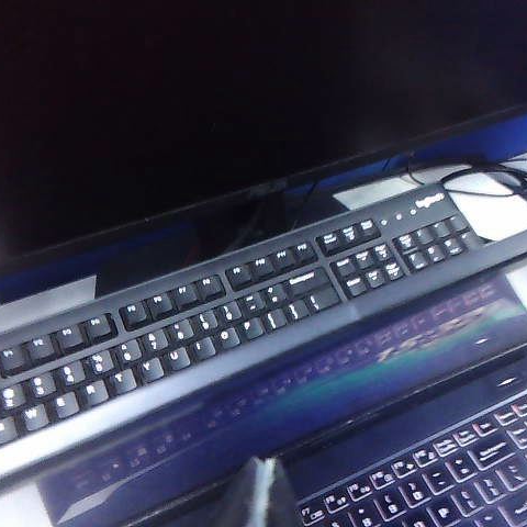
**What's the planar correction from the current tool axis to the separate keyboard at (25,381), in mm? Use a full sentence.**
Aligning the claw with the separate keyboard at (25,381) in the tool frame takes 185 millimetres left and 153 millimetres down.

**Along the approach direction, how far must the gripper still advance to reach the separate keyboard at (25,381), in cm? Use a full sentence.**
The remaining forward travel before the fingers are even with the separate keyboard at (25,381) is 19.0 centimetres.

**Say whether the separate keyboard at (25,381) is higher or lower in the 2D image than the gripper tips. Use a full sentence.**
In the 2D image, the separate keyboard at (25,381) appears higher than the gripper tips.

